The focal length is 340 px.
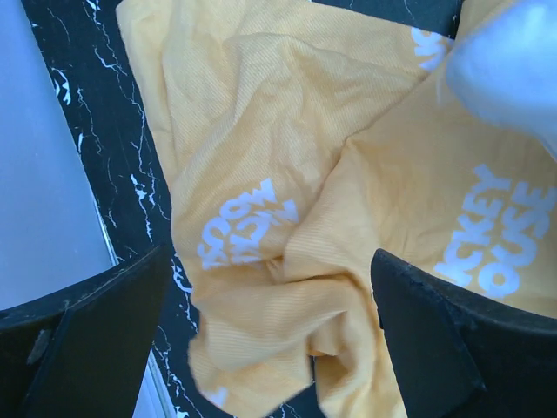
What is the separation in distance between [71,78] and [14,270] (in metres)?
0.19

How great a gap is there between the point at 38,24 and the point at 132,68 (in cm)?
12.5

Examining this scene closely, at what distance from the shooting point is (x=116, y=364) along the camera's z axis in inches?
3.88

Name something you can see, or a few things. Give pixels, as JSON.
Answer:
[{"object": "pillowcase", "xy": [287, 174]}]

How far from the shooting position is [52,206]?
322 mm

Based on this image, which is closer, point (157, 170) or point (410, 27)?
point (410, 27)

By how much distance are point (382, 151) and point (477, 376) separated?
22.9 cm

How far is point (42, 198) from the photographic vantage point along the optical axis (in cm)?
31.4

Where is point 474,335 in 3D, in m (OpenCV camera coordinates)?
(0.043, 0.026, 0.071)

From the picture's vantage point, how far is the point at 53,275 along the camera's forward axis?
30.5 cm

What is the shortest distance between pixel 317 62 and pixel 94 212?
10.27 inches

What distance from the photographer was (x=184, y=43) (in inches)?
11.32

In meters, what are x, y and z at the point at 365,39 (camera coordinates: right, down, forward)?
(0.079, -0.146, 0.289)

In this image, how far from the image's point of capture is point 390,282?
0.402ft

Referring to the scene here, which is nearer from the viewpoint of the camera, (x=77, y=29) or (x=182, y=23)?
(x=182, y=23)

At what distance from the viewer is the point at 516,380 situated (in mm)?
59

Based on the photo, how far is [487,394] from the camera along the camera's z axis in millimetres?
67
